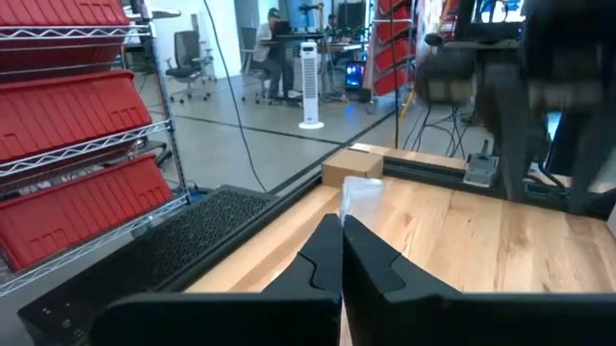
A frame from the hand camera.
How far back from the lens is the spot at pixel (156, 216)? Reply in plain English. In camera coordinates, the spot at pixel (156, 216) has a depth of 1259 mm.
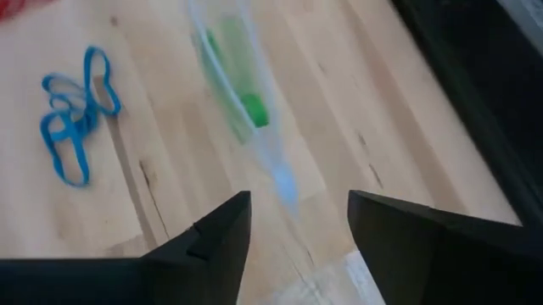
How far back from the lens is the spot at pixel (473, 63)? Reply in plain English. In camera coordinates, the spot at pixel (473, 63) has a depth of 407 mm.
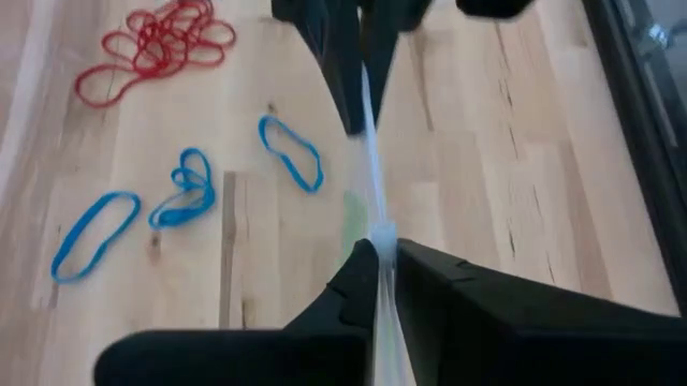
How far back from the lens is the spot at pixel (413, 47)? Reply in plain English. In camera coordinates, the spot at pixel (413, 47) has a depth of 330 mm.
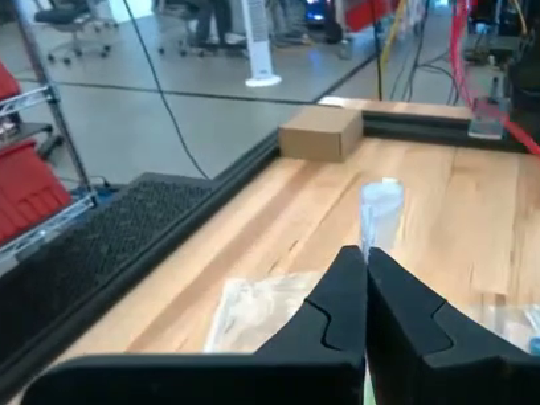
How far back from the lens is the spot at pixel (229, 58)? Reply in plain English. In camera coordinates, the spot at pixel (229, 58) has a depth of 4498 mm.
